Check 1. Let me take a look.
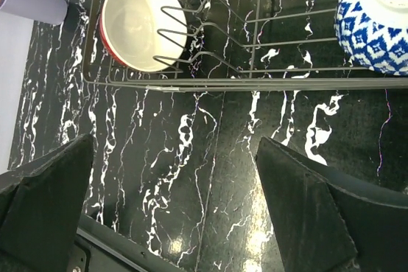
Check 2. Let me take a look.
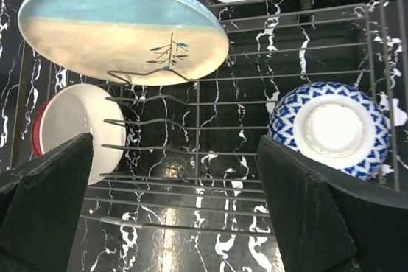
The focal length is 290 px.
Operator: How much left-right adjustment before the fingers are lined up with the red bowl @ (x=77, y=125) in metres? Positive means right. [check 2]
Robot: -0.116
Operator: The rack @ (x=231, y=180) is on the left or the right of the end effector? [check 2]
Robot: right
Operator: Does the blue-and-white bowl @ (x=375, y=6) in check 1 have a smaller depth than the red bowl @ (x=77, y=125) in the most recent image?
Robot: yes
